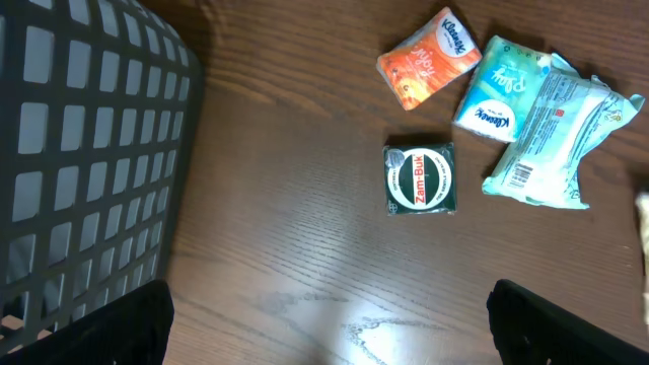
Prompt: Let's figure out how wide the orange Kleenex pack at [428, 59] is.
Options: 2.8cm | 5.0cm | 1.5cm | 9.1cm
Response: 5.0cm

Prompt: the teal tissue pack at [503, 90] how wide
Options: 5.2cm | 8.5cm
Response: 5.2cm

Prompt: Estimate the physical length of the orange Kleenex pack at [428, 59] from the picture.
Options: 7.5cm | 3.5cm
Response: 7.5cm

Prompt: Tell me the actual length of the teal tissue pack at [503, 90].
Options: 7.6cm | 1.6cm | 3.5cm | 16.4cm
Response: 7.6cm

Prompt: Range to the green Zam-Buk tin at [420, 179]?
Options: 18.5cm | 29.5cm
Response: 29.5cm

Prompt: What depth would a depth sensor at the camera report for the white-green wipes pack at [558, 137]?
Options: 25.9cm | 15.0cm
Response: 25.9cm

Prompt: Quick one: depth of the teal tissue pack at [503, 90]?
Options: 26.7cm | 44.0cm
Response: 26.7cm

